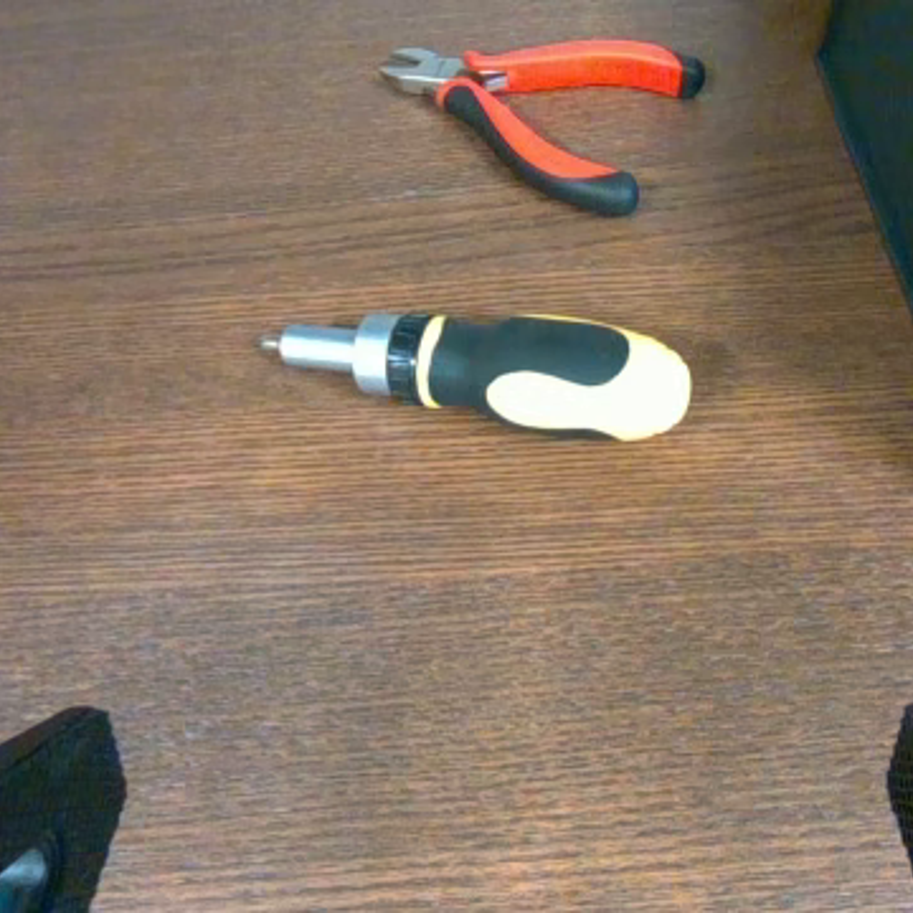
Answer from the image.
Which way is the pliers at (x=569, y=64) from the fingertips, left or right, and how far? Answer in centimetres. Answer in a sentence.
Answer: The side offset from the fingertips to the pliers at (x=569, y=64) works out to 1.9 cm right.
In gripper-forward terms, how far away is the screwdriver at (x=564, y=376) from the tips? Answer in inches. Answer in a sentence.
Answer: Only counting the approach direction, the screwdriver at (x=564, y=376) is forward of the fingertip plane by 4.5 in.
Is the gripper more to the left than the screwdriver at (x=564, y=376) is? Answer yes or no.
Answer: Yes.
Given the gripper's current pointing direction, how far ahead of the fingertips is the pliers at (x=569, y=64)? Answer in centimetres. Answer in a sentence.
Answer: The approach-axis offset between the TCP and the pliers at (x=569, y=64) is 24.0 cm.
